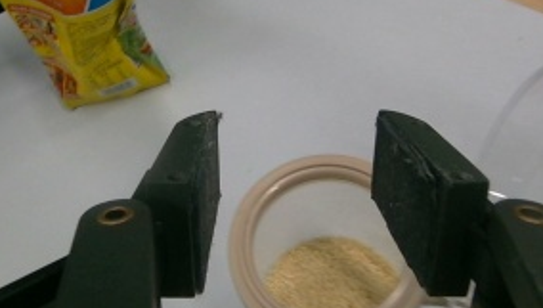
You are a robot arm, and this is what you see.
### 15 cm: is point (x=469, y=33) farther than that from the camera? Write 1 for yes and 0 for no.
1

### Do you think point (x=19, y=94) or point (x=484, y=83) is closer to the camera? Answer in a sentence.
It looks like point (x=484, y=83) is nearer.

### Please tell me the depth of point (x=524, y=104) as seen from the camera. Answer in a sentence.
It's 29.4 cm away.

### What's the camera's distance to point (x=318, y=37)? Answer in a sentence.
It's roughly 37.1 cm from the lens.

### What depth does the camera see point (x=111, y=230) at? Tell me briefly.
About 6.8 cm from the camera.

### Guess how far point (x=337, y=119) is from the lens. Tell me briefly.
31.4 cm from the camera.

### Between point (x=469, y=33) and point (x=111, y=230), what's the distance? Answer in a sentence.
It's about 35.4 cm.

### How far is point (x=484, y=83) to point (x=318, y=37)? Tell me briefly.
14.2 cm or so.

